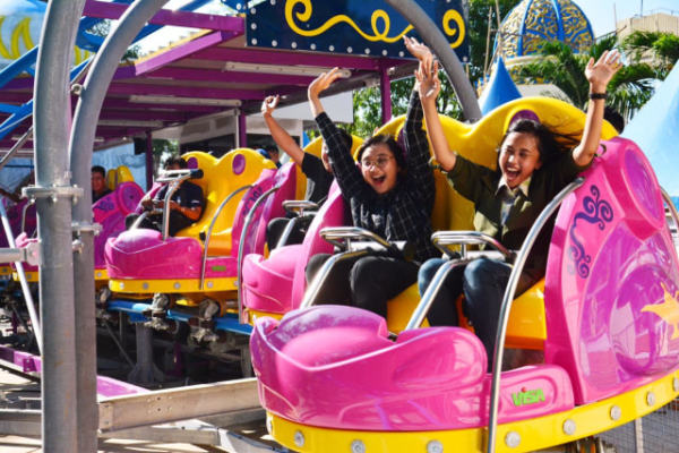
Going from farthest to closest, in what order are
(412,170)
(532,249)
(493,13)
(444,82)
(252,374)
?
(493,13), (444,82), (252,374), (412,170), (532,249)

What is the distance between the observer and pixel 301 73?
20.7 ft

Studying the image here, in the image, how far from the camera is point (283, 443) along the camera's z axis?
6.48 ft

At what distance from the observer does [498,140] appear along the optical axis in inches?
113

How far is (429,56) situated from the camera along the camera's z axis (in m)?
2.58

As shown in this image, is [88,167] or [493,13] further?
[493,13]

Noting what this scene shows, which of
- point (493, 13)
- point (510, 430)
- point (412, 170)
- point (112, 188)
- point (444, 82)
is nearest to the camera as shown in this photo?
point (510, 430)

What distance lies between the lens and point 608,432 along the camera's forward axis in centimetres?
251

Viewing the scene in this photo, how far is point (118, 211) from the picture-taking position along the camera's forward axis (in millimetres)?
6668

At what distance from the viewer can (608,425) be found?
6.76ft

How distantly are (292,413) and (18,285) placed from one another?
599 cm

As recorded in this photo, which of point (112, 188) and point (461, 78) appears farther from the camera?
point (112, 188)

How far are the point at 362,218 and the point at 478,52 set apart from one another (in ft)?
77.2

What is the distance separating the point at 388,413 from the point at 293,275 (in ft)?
4.93

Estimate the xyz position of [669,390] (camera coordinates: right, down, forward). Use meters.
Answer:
(0.98, 0.49, 2.28)

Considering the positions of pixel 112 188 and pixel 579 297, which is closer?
pixel 579 297

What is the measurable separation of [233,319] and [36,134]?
3007mm

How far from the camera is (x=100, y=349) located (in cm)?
704

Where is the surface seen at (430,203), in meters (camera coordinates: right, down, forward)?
(0.35, -0.09, 2.97)

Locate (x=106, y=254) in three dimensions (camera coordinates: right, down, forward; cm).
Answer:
(-155, 19, 511)

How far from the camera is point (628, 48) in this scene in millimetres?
14555

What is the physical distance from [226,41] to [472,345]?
155 inches

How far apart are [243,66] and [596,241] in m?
4.39
